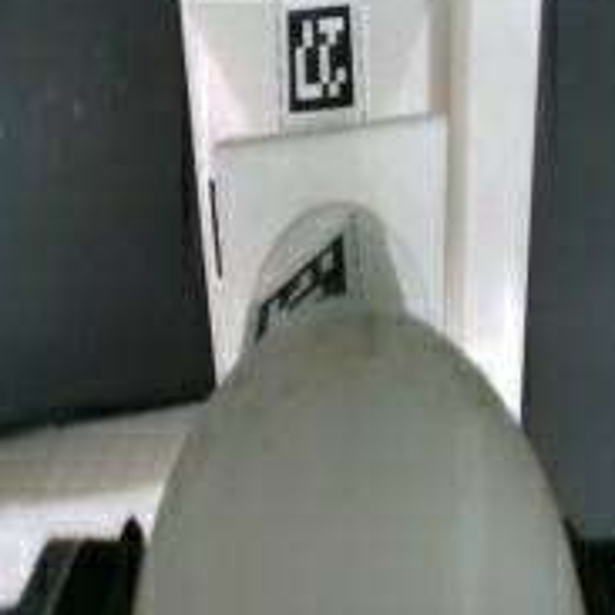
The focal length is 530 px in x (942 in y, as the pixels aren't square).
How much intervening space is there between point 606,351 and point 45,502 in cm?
21.0

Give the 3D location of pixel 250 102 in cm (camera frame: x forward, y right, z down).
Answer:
(16.3, -1.8, -3.5)

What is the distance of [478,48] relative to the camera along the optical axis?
15.1cm

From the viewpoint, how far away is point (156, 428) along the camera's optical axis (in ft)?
0.65

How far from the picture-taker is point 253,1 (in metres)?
0.16

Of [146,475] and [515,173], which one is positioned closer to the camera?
[515,173]

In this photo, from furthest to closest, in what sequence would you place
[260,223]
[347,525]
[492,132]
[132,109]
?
1. [132,109]
2. [492,132]
3. [260,223]
4. [347,525]

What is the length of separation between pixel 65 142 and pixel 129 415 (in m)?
0.06

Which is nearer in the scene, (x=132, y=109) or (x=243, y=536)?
(x=243, y=536)

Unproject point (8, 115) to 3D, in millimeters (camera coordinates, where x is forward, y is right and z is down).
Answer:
(182, -101, -36)

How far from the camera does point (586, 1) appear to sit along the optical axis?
178 millimetres

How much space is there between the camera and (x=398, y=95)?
0.16m

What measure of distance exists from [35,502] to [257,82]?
11.1 centimetres

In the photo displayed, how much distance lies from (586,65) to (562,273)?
4.4 centimetres

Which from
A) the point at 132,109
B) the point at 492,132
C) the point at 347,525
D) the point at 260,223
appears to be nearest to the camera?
the point at 347,525

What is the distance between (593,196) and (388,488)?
164 mm

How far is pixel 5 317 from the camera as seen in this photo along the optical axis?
0.20 meters

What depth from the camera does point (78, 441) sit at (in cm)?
20.0

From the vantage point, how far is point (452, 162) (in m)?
0.17

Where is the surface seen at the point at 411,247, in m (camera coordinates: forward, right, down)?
(0.130, 0.026, -0.008)

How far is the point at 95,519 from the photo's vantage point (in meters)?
0.18

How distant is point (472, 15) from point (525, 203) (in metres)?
0.04

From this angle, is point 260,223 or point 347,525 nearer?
point 347,525
